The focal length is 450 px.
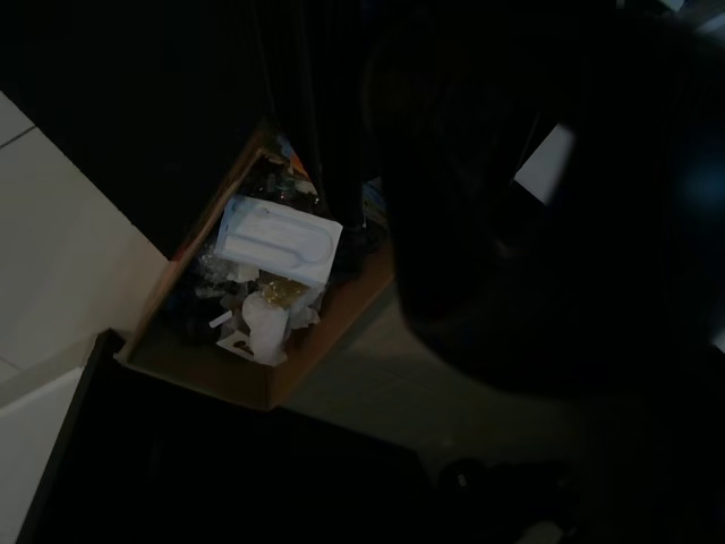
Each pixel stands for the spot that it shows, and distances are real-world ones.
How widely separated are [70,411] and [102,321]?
0.185 metres

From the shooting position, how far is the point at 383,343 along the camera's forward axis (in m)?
0.983

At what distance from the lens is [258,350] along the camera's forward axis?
0.740 m

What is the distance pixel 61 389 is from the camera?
767mm

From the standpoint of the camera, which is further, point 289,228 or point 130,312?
point 130,312

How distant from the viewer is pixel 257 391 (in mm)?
814

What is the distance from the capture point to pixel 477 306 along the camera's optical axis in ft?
0.324

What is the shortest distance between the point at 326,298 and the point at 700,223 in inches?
29.29

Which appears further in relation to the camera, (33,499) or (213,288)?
(213,288)

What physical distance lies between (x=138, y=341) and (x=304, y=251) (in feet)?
0.972

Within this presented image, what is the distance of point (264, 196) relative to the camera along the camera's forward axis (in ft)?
2.124

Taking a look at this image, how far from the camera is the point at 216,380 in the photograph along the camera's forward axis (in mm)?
775

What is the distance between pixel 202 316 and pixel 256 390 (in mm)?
166

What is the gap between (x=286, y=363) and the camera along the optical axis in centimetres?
81.8

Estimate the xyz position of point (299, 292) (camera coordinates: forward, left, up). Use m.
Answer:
(0.706, 0.101, -0.023)

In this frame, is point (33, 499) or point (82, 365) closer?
point (33, 499)

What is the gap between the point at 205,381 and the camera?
75.9 centimetres

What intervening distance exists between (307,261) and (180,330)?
288 millimetres

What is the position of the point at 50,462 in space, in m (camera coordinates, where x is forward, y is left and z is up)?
(0.618, 0.434, -0.255)

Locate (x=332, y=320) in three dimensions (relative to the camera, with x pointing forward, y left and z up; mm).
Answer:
(771, 55, -71)

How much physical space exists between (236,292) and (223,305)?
0.043m
